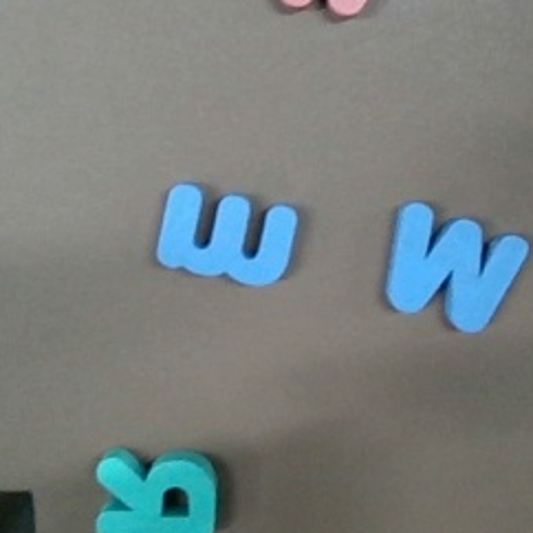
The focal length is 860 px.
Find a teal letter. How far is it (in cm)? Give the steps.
Location: (161, 496)
Opposite edges: (109, 496), (219, 496)
Span in pixels = 219 - 109 = 110 px
Physical span ≈ 3.4 cm
Depth = focal length * physical span / span in pixels = 860 * 3.4 / 110 = 26.6 cm
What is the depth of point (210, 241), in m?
0.247
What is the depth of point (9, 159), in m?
0.240
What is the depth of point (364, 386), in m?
0.258
